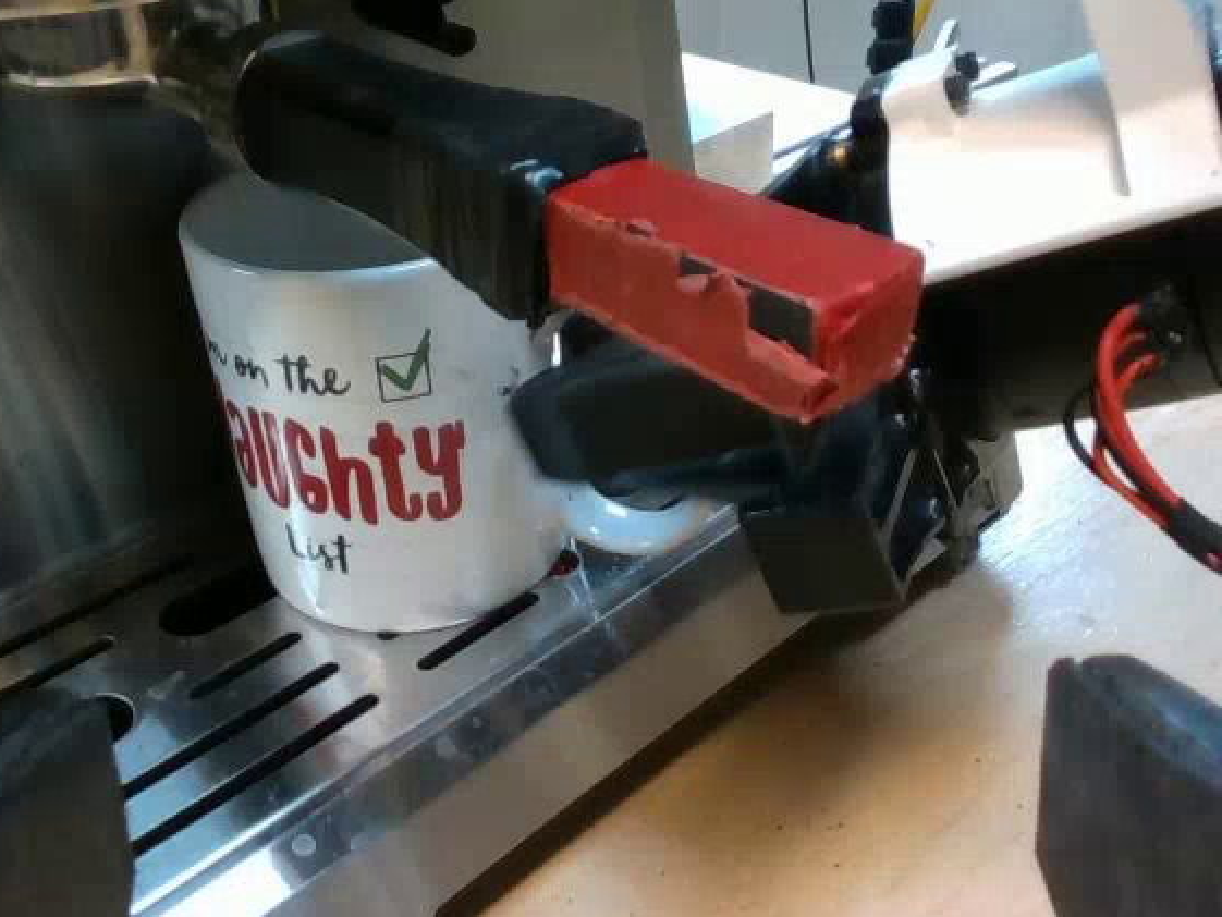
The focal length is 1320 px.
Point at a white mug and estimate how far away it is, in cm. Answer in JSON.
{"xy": [406, 512], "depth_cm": 29.6}
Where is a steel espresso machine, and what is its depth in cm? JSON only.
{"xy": [53, 393], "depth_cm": 32.3}
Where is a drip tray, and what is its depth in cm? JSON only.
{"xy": [323, 776], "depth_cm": 28.1}
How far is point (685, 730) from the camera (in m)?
0.358
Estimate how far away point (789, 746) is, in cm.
35.1
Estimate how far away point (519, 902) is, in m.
0.316
